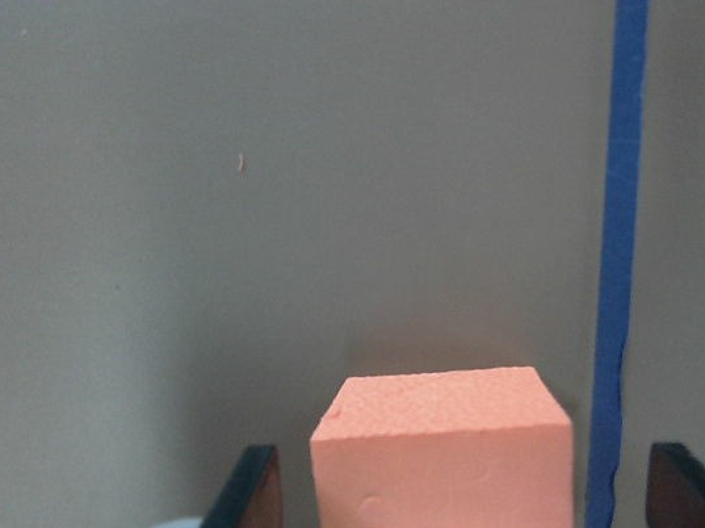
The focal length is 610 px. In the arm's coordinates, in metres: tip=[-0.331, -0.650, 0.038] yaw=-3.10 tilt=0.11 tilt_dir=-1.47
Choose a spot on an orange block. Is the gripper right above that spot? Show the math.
Orange block: at (443, 472)
Spot straight below the gripper: (462, 462)
Error right in the image ≈ -0.005 m
Error up in the image ≈ 0.007 m
Image right, in the arm's axes = (cos(yaw), sin(yaw)) = (cos(-3.10), sin(-3.10)) = (-0.999, -0.042)
Image up, in the arm's axes = (-sin(yaw), cos(yaw)) = (0.042, -0.999)
Move = error right * image right + error up * image up = -0.005 * (-0.999, -0.042) + 0.007 * (0.042, -0.999) = (0.005, -0.007) m
Target = tip + move = (-0.331, -0.650) + (0.005, -0.007) = (-0.326, -0.657) m
Length of the move = sqrt(0.005^2 + (-0.007)^2) = 0.009 m
Lined up (within 0.02 m)? 0.009 < 0.02, so yes
